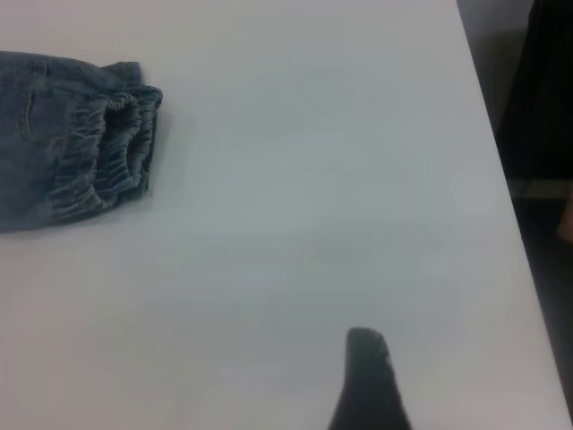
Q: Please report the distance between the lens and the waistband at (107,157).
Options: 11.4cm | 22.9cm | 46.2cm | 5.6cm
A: 46.2cm
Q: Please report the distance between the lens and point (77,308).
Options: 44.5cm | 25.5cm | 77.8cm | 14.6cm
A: 44.5cm
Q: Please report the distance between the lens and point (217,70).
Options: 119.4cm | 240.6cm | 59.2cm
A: 59.2cm
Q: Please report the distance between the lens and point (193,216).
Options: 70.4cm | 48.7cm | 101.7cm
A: 48.7cm
